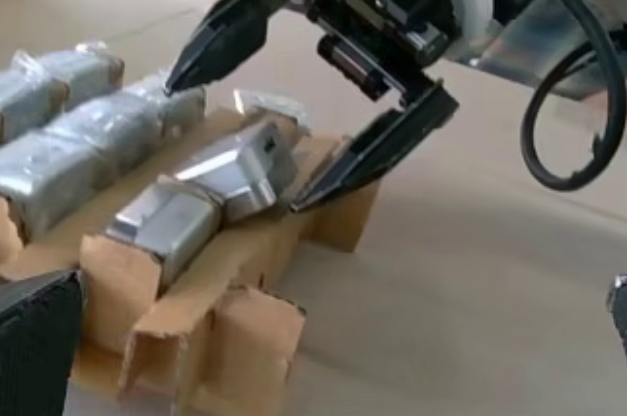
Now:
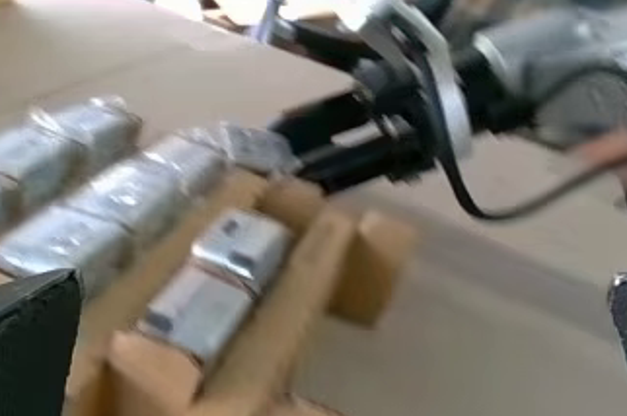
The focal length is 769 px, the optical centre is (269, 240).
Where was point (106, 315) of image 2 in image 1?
[78, 226]
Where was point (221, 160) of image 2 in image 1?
[199, 97]
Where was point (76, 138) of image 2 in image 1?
[59, 78]
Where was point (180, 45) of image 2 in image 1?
[184, 9]
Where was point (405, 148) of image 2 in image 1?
moved
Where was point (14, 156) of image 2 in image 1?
out of view
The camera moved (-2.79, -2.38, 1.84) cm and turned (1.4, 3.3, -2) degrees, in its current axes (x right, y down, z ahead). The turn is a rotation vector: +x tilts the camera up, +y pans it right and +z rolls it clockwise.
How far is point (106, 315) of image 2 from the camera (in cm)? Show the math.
Same point in image 1: (78, 226)
Lens distortion: small
With the camera's turn undone = (78, 226) rotated by (-1.4, -3.3, 2) degrees = (31, 237)
Shift in y = 237 - 315 = -78 px
Pixels from centre = 237 - 240 = -3 px
Depth = (focal length · move down - pixels from centre · move ahead) / shift = (769 · (-2.38) - (-3) · 1.84) / (-78) = (-1830.22 - (-5.52)) / (-78) = -1824.7 / (-78) = 23.4 cm
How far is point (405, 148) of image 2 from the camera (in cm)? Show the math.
Same point in image 1: it moved, so can't triangulate
Depth by eye ≈ 39.9 cm
